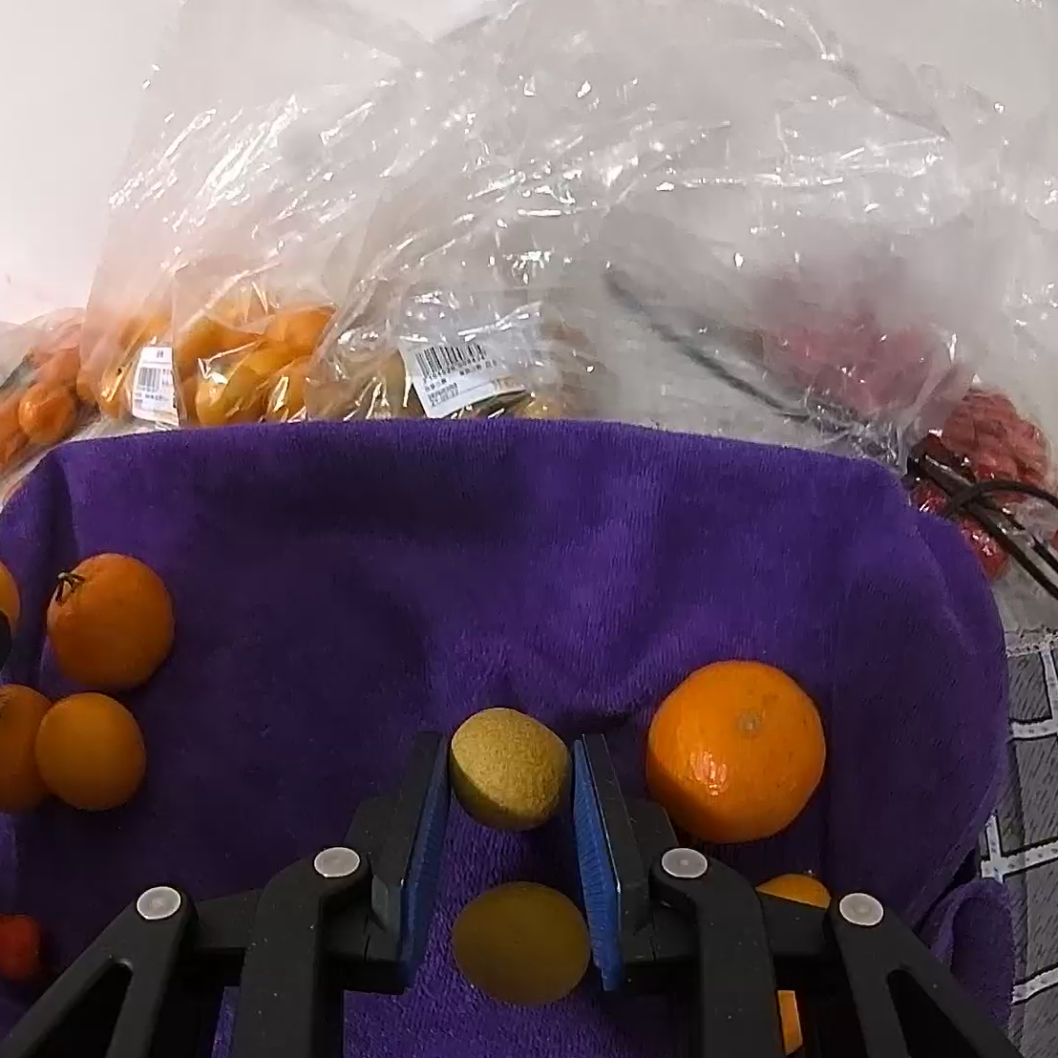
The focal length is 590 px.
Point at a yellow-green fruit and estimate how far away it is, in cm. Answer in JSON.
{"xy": [507, 760], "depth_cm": 10.8}
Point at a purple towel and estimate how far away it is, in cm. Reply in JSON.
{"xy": [374, 583], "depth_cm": 17.3}
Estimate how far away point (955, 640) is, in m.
0.115
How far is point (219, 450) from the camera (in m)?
0.181
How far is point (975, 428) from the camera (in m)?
0.166
